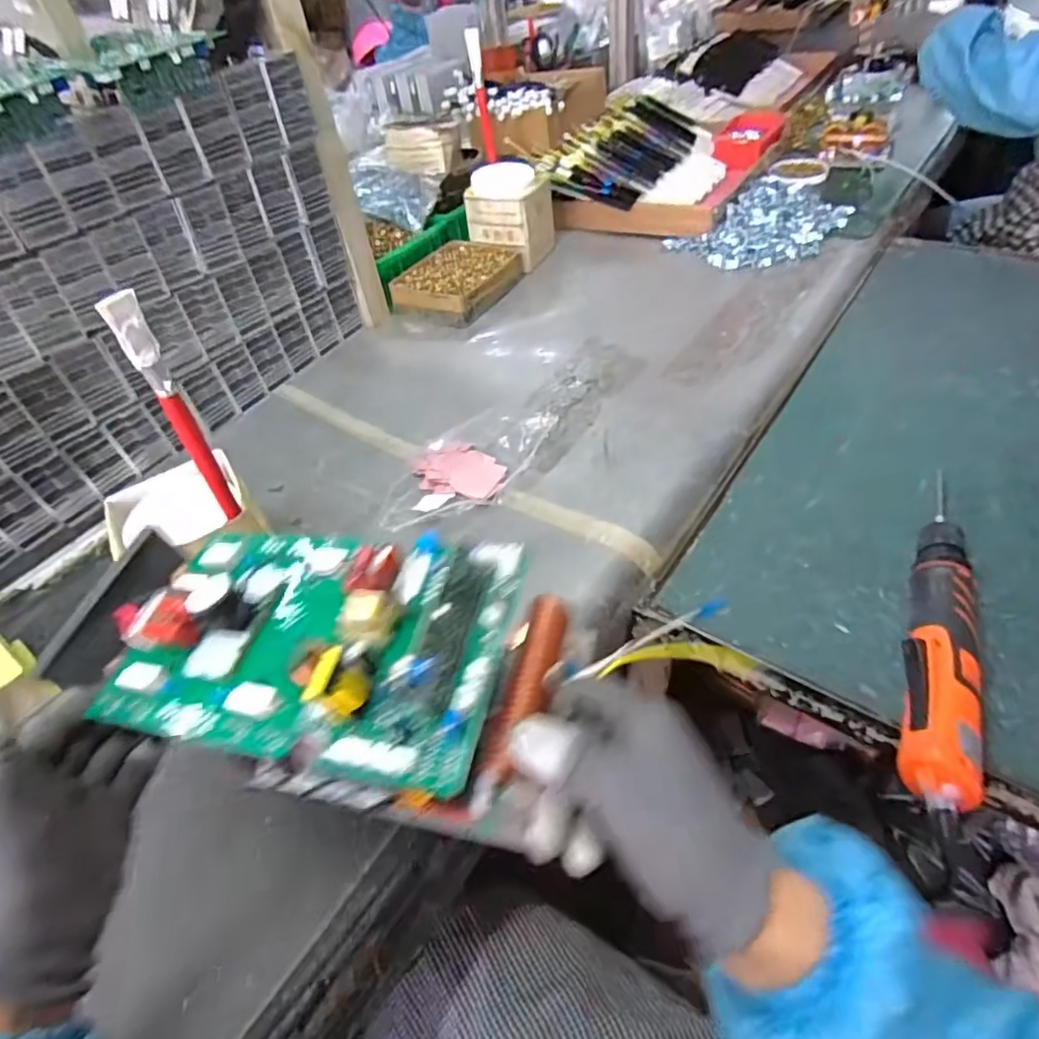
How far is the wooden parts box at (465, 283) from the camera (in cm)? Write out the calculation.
Opposite edges: (408, 316), (510, 246)
Physical size ≈ 19.6 cm
Apparent size = √((510 - 408)² + (316 - 246)²) = 124 px
Focal length ≈ 600 px
Distance from the camera = focal length · physical size / apparent size = 600 · 19.6 / 124 = 94.8 cm
